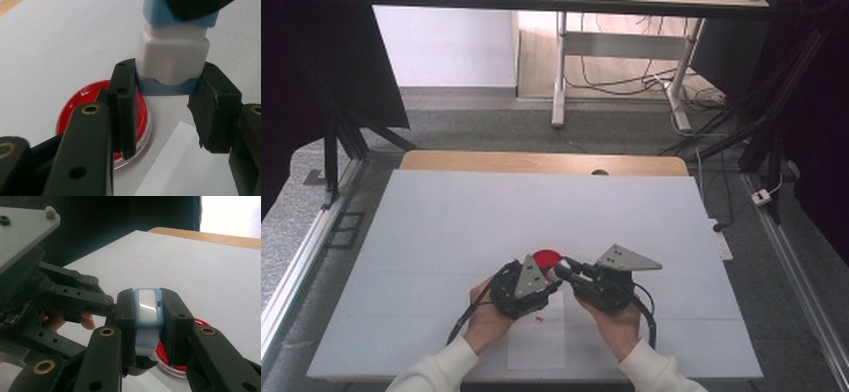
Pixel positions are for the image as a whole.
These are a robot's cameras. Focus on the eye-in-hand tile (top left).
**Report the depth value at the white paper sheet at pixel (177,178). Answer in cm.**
14.9 cm

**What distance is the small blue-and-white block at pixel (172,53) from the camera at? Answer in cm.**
8.5 cm

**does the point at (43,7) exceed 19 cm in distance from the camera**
Yes

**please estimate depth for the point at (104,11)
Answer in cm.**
29.2 cm

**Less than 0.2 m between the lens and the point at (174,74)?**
Yes

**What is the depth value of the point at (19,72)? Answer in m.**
0.259 m

